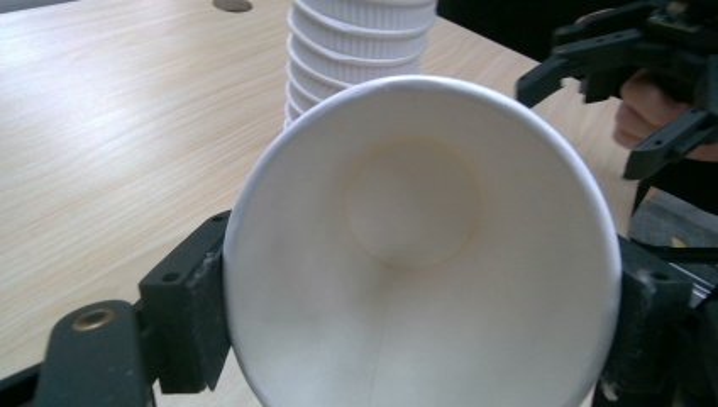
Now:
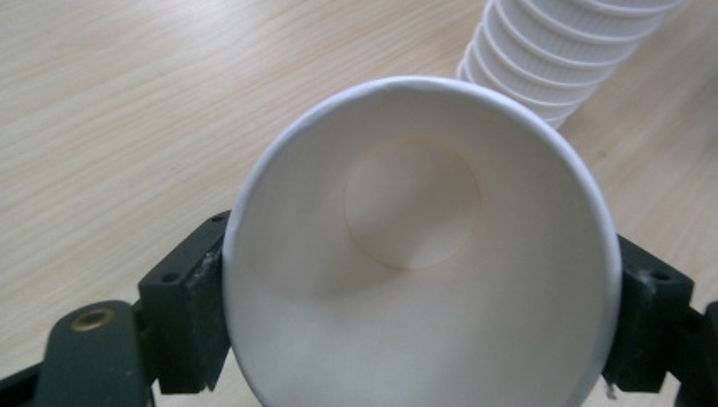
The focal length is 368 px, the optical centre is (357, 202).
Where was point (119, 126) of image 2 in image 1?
out of view
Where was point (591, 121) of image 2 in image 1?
hidden
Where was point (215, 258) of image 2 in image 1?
on the gripper
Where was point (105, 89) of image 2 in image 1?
out of view
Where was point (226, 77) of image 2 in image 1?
[52, 195]
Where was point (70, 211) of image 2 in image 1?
out of view
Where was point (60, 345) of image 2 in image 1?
on the gripper
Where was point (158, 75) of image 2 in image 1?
out of view
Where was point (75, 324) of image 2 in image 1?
on the gripper
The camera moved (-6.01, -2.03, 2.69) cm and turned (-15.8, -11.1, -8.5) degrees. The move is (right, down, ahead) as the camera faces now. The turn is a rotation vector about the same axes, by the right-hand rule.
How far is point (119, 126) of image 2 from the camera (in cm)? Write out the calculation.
Match in image 1: out of view, so can't triangulate
Depth by eye ≈ 20.7 cm
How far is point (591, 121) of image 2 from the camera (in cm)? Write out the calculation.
Match in image 1: hidden, so can't triangulate
Depth by eye ≈ 24.4 cm
